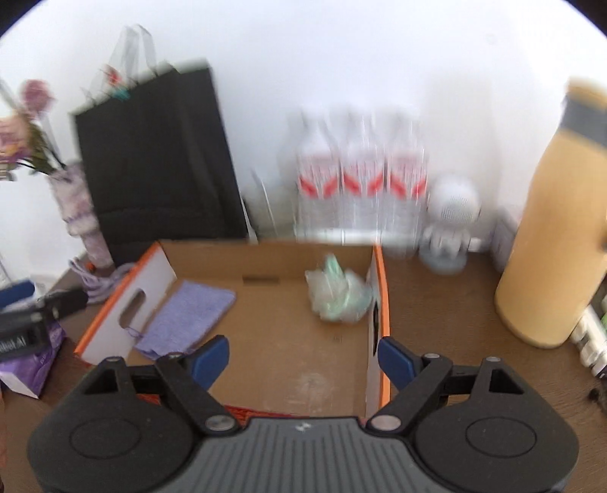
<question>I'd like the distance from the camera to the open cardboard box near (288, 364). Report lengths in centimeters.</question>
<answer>29.7</answer>
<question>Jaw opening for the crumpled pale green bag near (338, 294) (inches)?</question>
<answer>3.3</answer>
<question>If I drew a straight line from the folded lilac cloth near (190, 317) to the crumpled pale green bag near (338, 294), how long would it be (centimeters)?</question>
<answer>19.8</answer>
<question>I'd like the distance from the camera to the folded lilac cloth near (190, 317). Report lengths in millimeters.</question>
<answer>353</answer>
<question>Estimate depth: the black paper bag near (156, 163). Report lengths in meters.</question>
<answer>0.327</answer>
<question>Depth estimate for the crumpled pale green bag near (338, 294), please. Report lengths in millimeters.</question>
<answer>309</answer>
